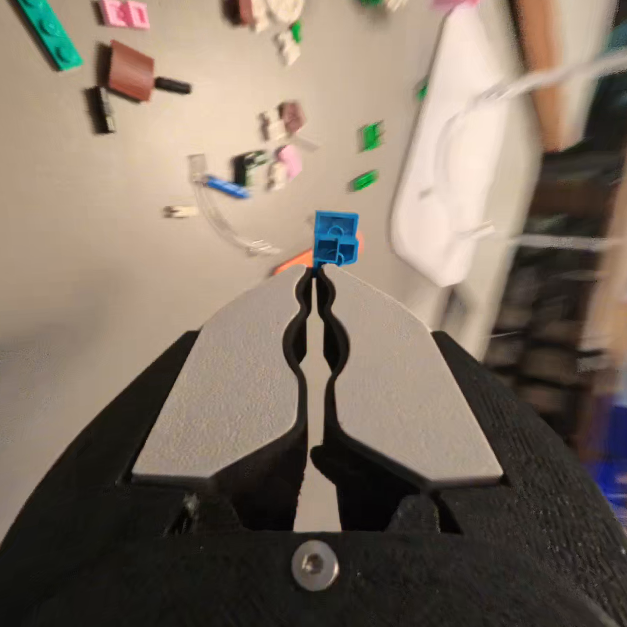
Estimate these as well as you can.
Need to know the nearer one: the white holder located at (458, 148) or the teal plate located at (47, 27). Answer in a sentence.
That's the teal plate.
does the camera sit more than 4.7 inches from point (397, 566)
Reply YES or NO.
NO.
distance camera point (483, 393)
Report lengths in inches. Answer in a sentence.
It's 3.1 inches away.
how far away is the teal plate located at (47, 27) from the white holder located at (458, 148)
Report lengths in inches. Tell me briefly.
Just about 12.9 inches.
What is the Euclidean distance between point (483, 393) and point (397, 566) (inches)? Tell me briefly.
approx 1.6 inches
